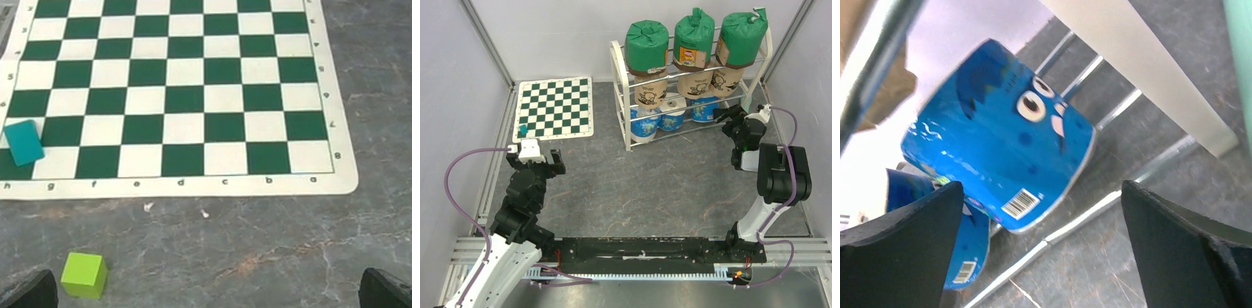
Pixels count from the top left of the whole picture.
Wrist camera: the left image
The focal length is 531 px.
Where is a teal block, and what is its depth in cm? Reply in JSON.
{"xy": [24, 142], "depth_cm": 45.5}
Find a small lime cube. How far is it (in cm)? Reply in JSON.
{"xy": [84, 272], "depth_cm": 37.8}
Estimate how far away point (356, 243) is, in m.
0.415
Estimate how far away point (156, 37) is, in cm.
55.3
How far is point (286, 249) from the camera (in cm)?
41.3
